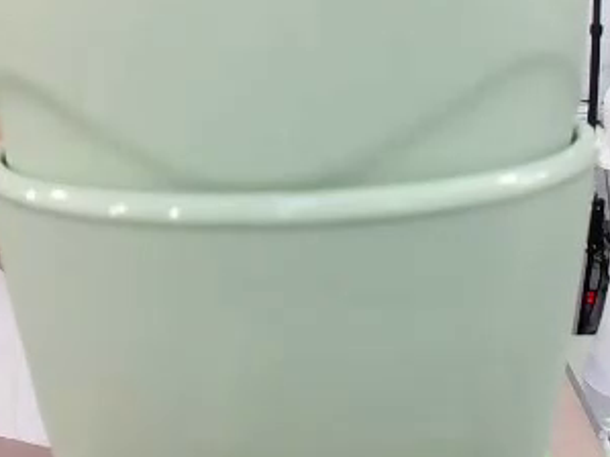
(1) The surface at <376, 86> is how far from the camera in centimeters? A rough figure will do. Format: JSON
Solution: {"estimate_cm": 6}
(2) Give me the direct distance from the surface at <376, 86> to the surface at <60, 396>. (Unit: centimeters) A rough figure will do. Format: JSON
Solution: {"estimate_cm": 5}
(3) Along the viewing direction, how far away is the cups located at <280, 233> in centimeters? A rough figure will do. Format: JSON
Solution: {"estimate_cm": 6}
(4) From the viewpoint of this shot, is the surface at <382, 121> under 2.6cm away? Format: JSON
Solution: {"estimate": false}
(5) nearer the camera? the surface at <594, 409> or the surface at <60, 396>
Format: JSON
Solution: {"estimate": "surface at <60, 396>"}
